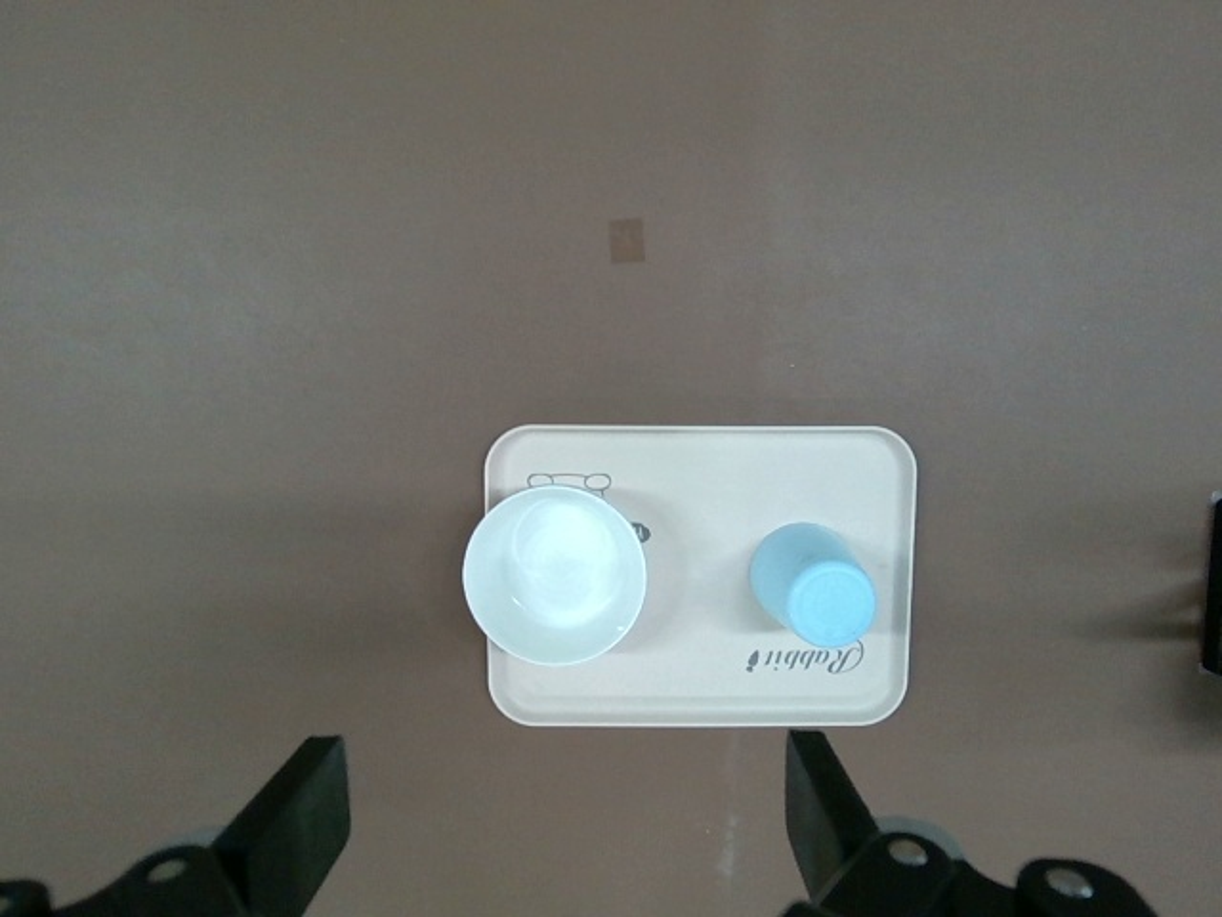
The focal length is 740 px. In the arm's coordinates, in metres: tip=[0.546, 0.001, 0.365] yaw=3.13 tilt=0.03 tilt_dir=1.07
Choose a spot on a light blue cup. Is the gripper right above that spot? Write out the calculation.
Light blue cup: at (808, 581)
Spot straight below the gripper: (608, 505)
Gap right in the picture ≈ 0.123 m
Gap up in the picture ≈ -0.044 m
Picture right, in the arm's axes = (cos(yaw), sin(yaw)) = (cos(3.13), sin(3.13)) = (-1.000, 0.012)
Picture up, in the arm's axes = (-sin(yaw), cos(yaw)) = (-0.012, -1.000)
Move = gap right · picture right + gap up · picture up = 0.123 · (-1.000, 0.012) + (-0.044) · (-0.012, -1.000) = (-0.122, 0.045) m
Goal = tip + move = (0.546, 0.001) + (-0.122, 0.045) = (0.424, 0.046) m
Distance to move = √((-0.122)² + 0.045²) = 0.130 m
Lined up (within 0.02 m)? 0.130 ≥ 0.02, so no
